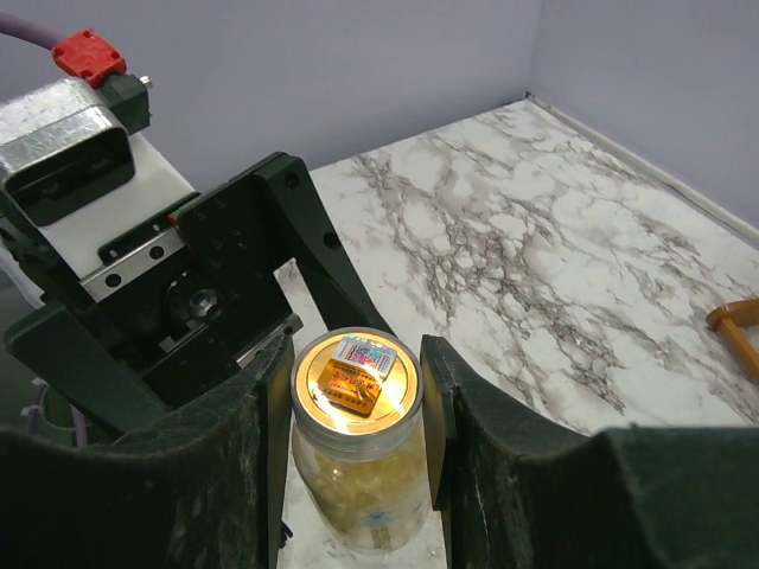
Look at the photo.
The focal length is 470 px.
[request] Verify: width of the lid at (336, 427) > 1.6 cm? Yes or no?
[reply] yes
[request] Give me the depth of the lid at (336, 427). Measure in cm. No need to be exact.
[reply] From the lens, the lid at (336, 427) is about 13 cm away.
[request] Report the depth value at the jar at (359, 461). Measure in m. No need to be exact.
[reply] The jar at (359, 461) has a depth from the camera of 0.13 m.
